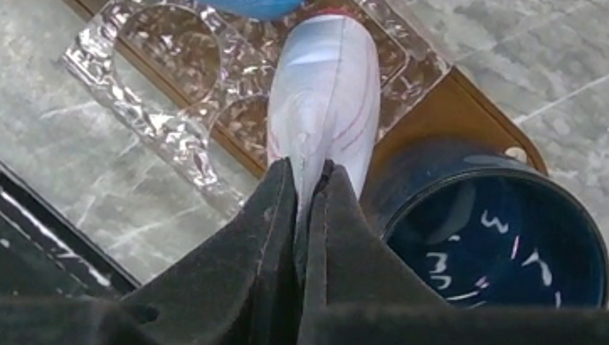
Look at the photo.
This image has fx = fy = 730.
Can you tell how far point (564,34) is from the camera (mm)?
355 mm
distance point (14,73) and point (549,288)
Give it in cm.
26.6 cm
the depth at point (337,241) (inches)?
4.0 in
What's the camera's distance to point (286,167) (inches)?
5.4 in
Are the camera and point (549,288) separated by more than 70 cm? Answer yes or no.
no
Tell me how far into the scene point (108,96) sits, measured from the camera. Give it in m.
0.256 m
